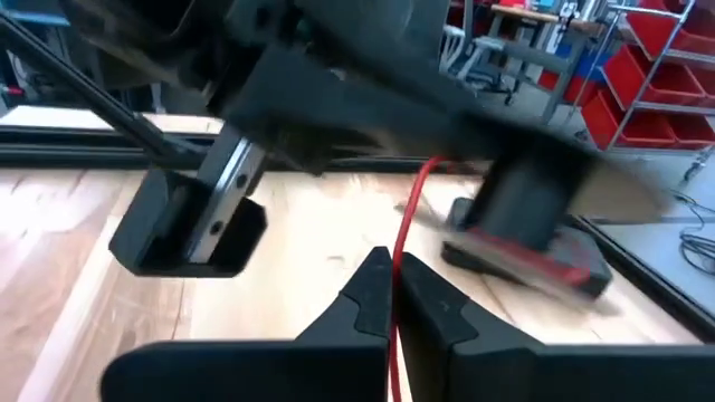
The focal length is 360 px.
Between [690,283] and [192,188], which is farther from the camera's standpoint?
[690,283]

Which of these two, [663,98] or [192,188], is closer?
[192,188]

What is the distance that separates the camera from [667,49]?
7.214 feet

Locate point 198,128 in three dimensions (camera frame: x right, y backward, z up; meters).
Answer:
(-0.241, -0.538, 0.111)

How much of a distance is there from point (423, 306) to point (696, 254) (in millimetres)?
2692

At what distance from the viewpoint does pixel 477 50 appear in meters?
3.191

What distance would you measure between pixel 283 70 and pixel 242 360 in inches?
3.69

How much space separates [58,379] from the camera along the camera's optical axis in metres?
0.220

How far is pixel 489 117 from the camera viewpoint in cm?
10.4

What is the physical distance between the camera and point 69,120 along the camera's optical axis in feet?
1.626

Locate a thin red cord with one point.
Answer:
(408, 218)

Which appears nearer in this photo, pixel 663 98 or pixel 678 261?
pixel 678 261

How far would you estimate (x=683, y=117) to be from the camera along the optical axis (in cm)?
275.5

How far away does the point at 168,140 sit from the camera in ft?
1.408

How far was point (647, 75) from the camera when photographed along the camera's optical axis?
7.541ft

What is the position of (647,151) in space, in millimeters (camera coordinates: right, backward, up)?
(2160, -2681, 387)

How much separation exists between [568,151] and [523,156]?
0.011 m

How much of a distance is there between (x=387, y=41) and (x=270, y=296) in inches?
9.57
